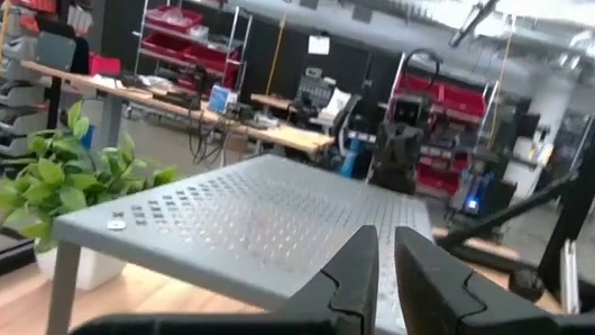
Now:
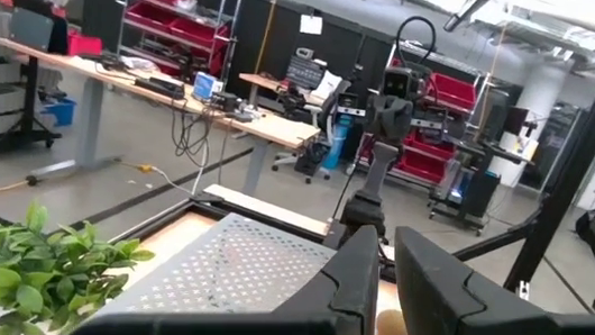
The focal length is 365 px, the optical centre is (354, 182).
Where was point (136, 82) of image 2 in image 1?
[154, 96]
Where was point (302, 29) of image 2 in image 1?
[310, 51]
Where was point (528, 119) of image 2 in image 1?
[540, 125]
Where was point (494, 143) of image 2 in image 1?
[508, 150]
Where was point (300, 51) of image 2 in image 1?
[309, 71]
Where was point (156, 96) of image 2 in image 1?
[173, 108]
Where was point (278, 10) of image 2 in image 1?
[287, 34]
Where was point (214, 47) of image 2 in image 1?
[227, 71]
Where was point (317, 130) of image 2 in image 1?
[330, 139]
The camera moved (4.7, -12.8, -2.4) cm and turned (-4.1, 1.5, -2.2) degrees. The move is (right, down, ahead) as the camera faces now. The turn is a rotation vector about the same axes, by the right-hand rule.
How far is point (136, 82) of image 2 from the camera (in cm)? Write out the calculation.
Same point in image 1: (154, 96)
Lens distortion: small
Without the rotation = (154, 96) rotated by (4.1, -1.5, 2.2) degrees = (141, 58)
Shift in y = 58 − 82 = -24 px
Pixels from centre = 58 − 182 = -124 px
Depth = (focal length × move down − pixels from centre × move ahead) / shift = (365 × (-12.8) − (-124) × (-2.4)) / (-24) = (-4672 − 297.6) / (-24) = -4969.6 / (-24) = 207.1 cm
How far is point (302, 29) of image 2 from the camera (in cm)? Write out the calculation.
Same point in image 1: (310, 51)
Lens distortion: small
Without the rotation = (310, 51) rotated by (4.1, -1.5, 2.2) degrees = (305, 18)
Shift in y = 18 − 29 = -11 px
Pixels from centre = 18 − 182 = -164 px
Depth = (focal length × move down − pixels from centre × move ahead) / shift = (365 × (-12.8) − (-164) × (-2.4)) / (-11) = (-4672 − 393.6) / (-11) = -5065.6 / (-11) = 460.5 cm
